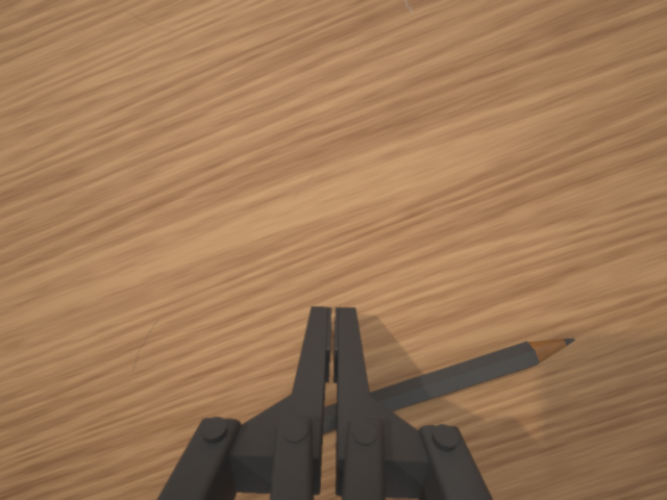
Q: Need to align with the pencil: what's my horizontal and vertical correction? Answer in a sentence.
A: The offset is 3.8 centimetres right and 1.3 centimetres down.
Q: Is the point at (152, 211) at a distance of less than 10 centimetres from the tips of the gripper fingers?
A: yes
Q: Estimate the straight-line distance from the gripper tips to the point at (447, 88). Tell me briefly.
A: Roughly 8.2 centimetres.
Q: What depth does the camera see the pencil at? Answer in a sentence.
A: It's 10.5 centimetres away.
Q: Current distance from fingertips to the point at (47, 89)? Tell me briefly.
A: About 12.3 centimetres.
